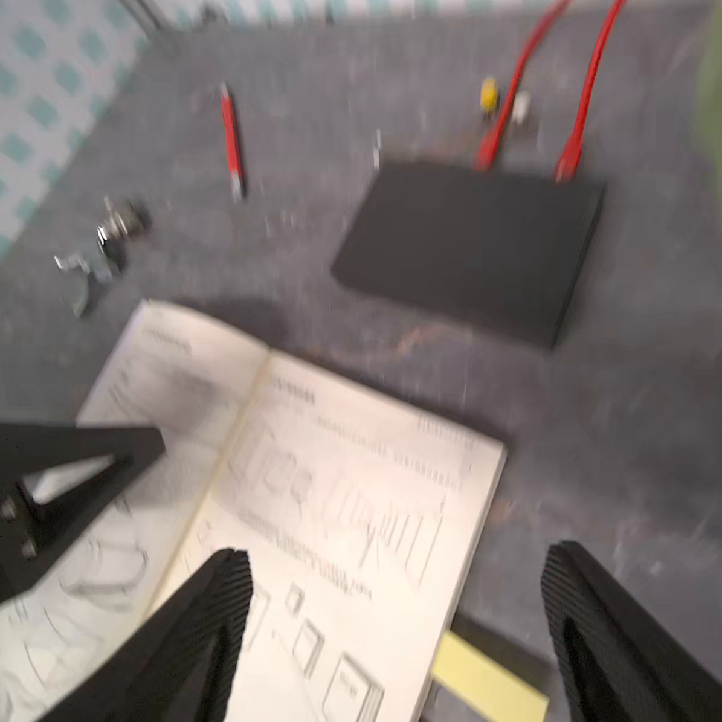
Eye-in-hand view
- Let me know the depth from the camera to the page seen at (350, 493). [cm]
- Approx. 24.8 cm.
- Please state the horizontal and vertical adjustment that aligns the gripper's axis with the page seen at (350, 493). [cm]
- 2.9 cm left, 9.7 cm down.
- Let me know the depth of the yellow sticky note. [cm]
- Approx. 19.4 cm.
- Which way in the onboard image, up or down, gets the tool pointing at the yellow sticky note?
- Down.
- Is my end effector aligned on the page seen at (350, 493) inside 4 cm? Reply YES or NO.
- NO.
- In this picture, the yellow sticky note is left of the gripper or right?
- Right.
